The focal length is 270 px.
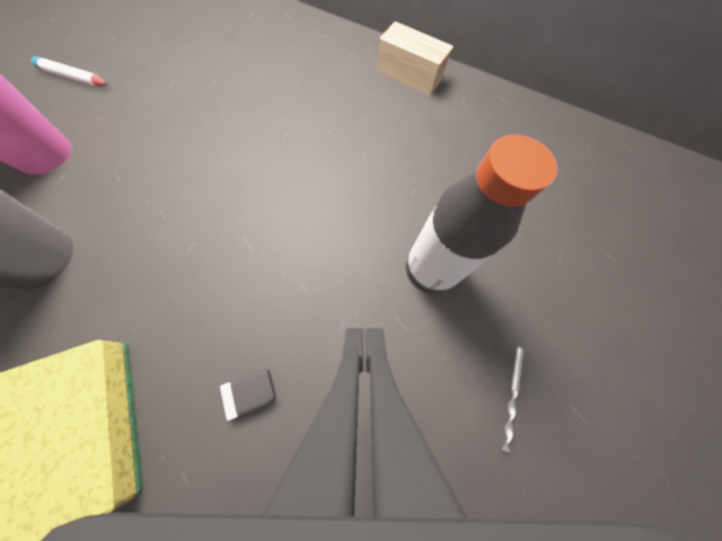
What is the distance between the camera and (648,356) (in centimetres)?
22.9

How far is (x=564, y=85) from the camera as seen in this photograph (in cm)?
36.8

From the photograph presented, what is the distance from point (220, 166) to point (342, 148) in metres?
0.129

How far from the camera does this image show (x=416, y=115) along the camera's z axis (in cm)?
31.5

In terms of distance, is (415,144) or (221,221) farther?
(415,144)

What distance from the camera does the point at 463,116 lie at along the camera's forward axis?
0.318 meters

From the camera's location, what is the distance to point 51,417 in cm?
16.9

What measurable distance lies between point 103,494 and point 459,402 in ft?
0.777

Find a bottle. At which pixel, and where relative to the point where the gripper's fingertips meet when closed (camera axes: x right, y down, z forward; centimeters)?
(480, 213), offset (5.8, -6.6, -1.7)

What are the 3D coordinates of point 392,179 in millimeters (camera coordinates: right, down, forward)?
(33, -96, 281)

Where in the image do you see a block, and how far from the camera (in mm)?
(412,58), 302 mm

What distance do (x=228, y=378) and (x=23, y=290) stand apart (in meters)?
0.187

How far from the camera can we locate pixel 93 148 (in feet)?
0.904

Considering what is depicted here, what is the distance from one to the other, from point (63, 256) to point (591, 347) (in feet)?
1.503

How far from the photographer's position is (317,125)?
0.989ft

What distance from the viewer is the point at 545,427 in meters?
0.206

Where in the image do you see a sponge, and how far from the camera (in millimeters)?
[67, 440], 165 millimeters

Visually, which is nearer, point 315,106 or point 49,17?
point 315,106

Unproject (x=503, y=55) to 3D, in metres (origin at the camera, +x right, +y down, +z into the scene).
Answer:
(0.199, -0.300, 0.372)

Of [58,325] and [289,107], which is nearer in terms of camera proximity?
[58,325]

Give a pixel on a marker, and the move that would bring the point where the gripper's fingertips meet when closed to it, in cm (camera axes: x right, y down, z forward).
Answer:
(68, 72), offset (-32.8, -25.8, 14.5)

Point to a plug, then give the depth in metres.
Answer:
(248, 393), 0.195 metres
